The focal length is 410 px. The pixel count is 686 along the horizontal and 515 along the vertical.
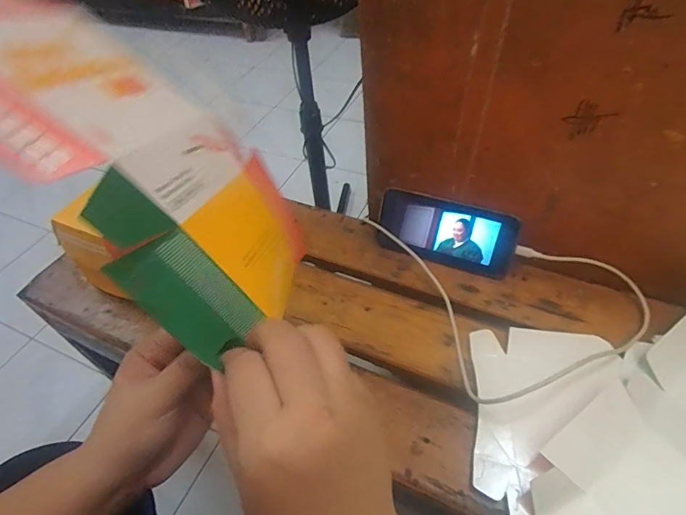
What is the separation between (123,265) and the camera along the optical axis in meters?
0.223

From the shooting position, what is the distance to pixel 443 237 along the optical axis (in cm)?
51.7

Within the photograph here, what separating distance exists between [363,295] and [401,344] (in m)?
0.078

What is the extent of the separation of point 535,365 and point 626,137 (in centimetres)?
22.9

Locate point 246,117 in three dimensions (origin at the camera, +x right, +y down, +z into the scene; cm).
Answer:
(-38.4, -56.1, 165.5)

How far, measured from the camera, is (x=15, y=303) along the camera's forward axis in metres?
1.167

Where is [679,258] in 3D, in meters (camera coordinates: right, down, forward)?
(0.343, 0.001, 0.423)

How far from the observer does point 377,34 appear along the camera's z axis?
40.0 cm

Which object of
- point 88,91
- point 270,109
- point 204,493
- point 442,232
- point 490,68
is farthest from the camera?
point 270,109

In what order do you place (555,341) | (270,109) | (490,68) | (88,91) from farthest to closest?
(270,109), (555,341), (490,68), (88,91)

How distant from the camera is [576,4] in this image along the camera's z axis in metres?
0.320

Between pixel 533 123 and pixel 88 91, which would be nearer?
pixel 88 91

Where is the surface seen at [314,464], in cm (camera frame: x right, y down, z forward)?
(-1.2, 9.0, 18.0)

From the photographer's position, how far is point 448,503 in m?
0.352

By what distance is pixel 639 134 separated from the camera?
0.366 m

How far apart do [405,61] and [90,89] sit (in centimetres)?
28.7

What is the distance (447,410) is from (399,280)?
17.1 cm

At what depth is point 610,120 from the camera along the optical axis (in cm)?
37.1

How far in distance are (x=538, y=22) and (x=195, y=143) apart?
29.1 cm

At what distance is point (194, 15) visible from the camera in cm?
226.6

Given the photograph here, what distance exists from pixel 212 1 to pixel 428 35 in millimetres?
2347

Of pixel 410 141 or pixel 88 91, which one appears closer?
pixel 88 91
